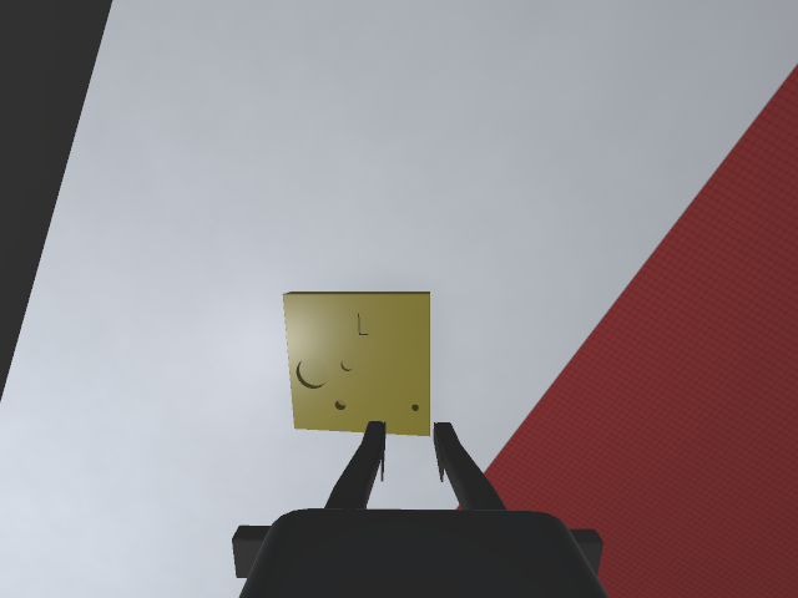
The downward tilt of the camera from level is 78°.
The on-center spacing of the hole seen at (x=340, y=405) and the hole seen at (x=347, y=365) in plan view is 4.2 centimetres.
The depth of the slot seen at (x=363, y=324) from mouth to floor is 0.4 centimetres.
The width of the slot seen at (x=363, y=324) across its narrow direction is 0.9 centimetres.
